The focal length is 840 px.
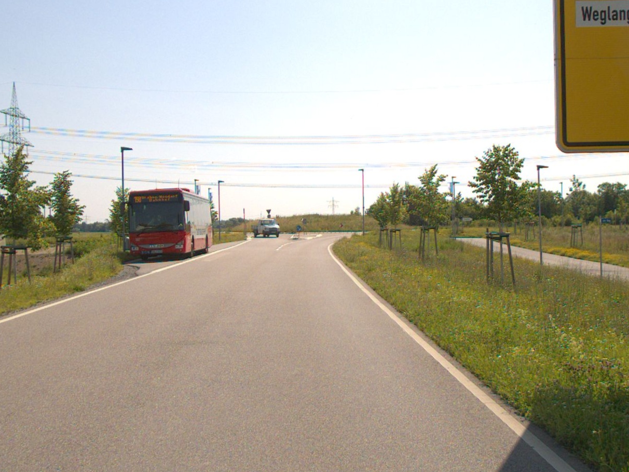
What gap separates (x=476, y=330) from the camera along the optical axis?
1014 cm

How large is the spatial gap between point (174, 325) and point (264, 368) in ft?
13.4

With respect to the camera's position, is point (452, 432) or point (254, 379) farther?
point (254, 379)

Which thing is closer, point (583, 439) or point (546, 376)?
point (583, 439)

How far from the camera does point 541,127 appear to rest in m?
8.86

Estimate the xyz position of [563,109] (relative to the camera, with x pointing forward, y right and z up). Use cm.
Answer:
(869, 259, 125)

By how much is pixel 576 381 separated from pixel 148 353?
4981 millimetres

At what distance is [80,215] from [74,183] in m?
1.53

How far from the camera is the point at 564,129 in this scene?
28.5ft

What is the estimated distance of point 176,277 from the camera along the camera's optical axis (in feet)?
79.7

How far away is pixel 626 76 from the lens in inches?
341

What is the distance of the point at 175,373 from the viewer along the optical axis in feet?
28.4

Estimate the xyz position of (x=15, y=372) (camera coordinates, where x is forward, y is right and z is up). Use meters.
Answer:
(8.60, -3.06, -1.33)

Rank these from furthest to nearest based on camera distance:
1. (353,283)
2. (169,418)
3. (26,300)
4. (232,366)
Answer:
(353,283)
(26,300)
(232,366)
(169,418)

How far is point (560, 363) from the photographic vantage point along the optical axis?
7747 millimetres

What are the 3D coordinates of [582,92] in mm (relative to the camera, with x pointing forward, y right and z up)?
(8675, 2786, 1417)

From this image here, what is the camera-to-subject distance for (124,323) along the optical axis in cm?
1282

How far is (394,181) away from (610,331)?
39.5 meters

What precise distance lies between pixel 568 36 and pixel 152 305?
9.56 meters

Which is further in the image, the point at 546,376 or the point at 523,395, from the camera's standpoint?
the point at 546,376

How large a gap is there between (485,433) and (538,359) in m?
1.91

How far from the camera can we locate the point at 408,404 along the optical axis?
7.23 metres

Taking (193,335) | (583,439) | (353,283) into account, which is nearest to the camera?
(583,439)
